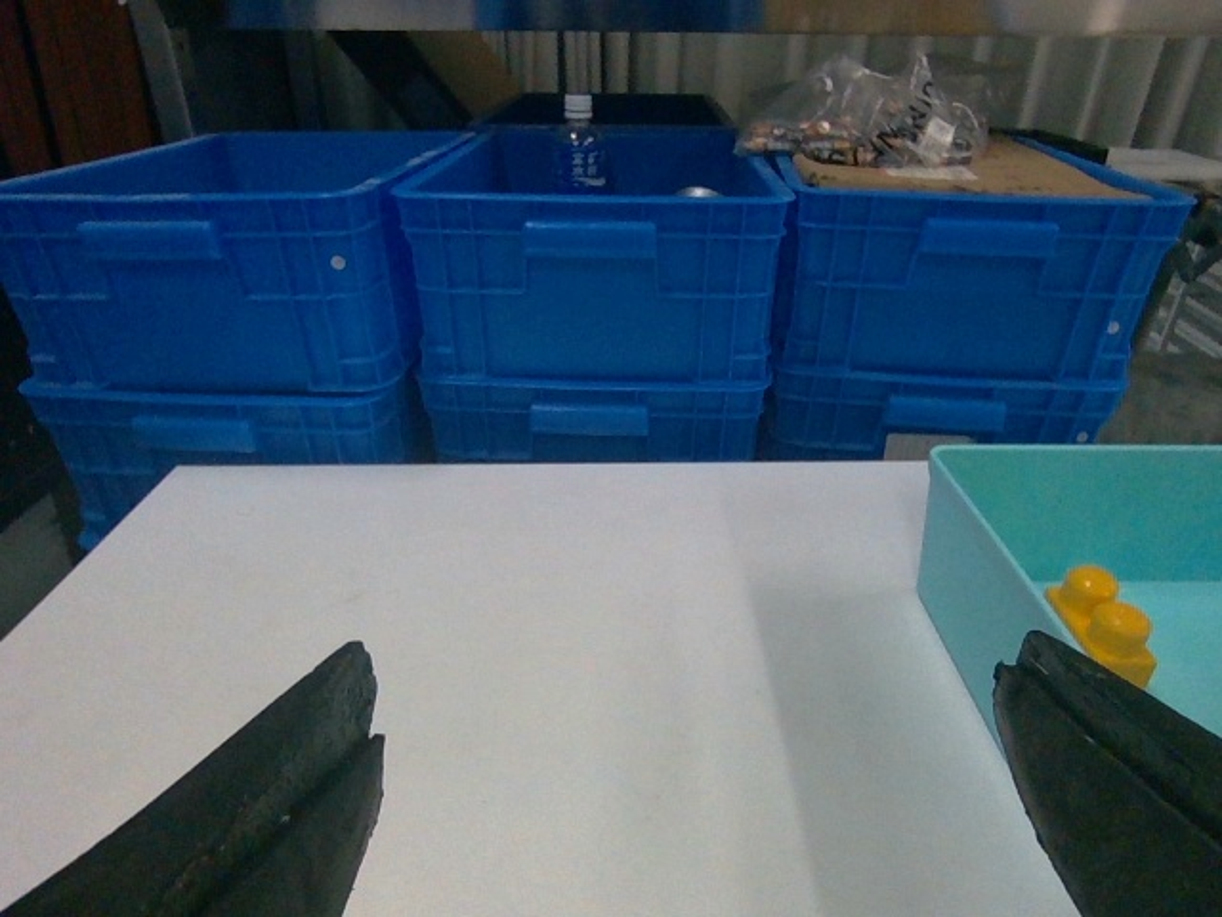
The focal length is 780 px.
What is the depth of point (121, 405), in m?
0.644
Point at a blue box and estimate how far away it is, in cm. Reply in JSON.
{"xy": [631, 285], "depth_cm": 62.9}
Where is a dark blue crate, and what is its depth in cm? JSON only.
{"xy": [913, 281], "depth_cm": 65.5}
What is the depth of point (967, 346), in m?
0.682
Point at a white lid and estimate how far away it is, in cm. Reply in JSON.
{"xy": [579, 106], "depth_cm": 85.7}
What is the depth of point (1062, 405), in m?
0.696
